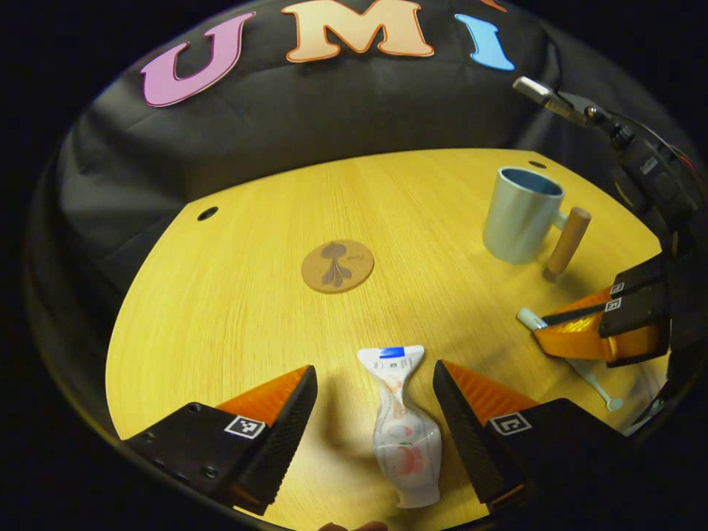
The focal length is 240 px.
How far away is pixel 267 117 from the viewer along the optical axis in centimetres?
38.1

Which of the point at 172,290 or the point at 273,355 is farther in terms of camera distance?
the point at 172,290

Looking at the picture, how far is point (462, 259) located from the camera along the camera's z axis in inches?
9.42

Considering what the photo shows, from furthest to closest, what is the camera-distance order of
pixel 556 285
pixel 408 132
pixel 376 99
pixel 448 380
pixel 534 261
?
1. pixel 408 132
2. pixel 376 99
3. pixel 534 261
4. pixel 556 285
5. pixel 448 380

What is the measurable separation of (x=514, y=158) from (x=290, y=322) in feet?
2.20

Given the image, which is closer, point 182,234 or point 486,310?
point 486,310

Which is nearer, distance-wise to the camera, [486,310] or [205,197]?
[486,310]

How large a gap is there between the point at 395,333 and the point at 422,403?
72 mm

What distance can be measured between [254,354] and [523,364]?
243 mm

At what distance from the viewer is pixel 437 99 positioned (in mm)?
414

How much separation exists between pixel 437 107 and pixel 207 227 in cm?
60.7

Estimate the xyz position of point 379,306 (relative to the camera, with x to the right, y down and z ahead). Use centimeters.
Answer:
(2.4, 4.4, 21.7)

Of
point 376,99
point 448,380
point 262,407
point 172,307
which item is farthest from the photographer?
point 376,99

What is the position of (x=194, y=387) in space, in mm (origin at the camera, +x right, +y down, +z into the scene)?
(-168, 139, 170)

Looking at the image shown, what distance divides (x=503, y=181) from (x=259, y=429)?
265 mm

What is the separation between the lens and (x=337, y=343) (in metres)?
0.20

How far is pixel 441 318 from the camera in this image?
195mm

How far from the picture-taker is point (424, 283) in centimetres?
22.7

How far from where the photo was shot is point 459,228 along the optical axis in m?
0.28

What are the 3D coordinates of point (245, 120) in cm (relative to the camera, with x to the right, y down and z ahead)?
(-23.5, -34.5, 37.0)

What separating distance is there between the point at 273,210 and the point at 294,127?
9.04 inches

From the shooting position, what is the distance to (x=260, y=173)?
19.13 inches

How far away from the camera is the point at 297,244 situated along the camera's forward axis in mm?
307
